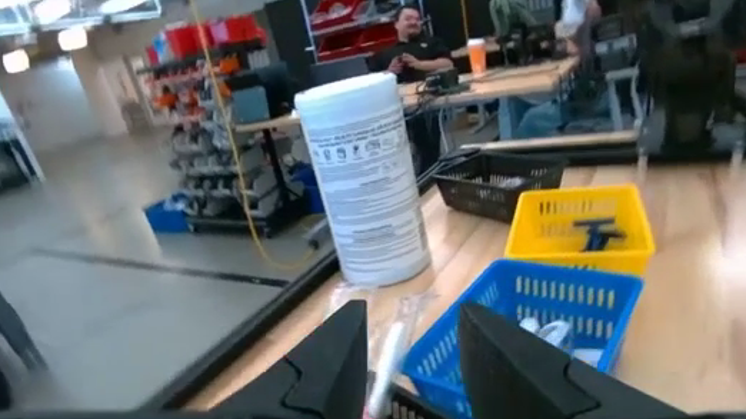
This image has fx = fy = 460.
Prompt: How far away from the fingertips is the yellow bin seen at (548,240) in cm?
Response: about 44.0 cm

